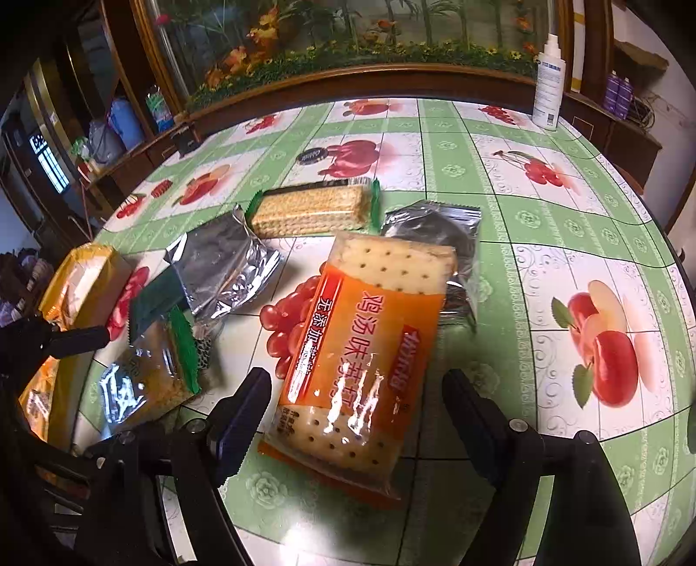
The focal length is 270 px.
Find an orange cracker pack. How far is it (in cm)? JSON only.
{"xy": [351, 390], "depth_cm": 9.4}
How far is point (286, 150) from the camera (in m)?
0.290
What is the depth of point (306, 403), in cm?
9.6
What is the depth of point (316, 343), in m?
0.104
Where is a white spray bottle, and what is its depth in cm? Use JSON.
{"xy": [547, 109], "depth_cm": 24.6}
